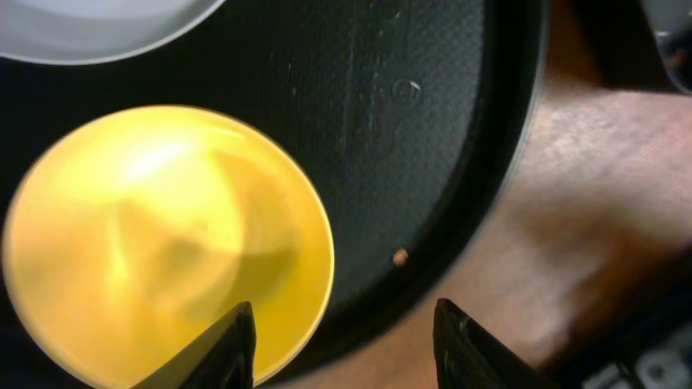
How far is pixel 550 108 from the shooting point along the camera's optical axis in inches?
7.69

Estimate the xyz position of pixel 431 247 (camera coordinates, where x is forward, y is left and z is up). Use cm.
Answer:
(19.4, -4.7, -2.9)

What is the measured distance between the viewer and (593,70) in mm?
194

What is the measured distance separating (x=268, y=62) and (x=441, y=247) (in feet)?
0.432

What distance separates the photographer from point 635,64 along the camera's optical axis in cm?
17.3

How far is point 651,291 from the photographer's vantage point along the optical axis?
0.224 m

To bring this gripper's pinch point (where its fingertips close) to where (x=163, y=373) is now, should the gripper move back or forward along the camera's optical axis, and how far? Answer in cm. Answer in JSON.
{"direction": "back", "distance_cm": 3.6}

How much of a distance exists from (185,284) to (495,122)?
0.182 meters

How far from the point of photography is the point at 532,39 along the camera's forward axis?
171 mm

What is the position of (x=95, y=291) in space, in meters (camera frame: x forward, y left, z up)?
(0.154, 0.111, -0.042)

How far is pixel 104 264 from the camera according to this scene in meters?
0.159

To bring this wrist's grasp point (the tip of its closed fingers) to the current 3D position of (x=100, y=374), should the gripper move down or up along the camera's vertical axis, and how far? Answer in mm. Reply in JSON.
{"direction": "down", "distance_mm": 39}

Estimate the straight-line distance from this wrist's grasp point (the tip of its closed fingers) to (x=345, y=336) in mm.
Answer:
108

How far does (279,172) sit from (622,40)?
0.589ft

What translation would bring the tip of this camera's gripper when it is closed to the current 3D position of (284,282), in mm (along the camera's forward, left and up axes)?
(80, 30, -10)

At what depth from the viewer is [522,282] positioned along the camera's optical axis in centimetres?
21.3

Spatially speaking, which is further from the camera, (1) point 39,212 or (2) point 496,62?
(2) point 496,62

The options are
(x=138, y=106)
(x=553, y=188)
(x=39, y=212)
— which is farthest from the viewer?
(x=553, y=188)

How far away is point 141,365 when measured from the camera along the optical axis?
0.501 feet

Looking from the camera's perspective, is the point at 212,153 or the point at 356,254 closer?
the point at 212,153

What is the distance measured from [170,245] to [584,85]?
238 mm

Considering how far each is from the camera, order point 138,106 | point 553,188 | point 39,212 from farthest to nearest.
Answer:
point 553,188 → point 138,106 → point 39,212

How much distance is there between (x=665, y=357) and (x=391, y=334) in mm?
158

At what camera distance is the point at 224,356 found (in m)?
0.072

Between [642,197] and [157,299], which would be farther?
[642,197]

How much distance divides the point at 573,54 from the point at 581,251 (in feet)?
0.380

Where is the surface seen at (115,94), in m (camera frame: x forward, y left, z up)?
(0.167, 0.111, 0.048)
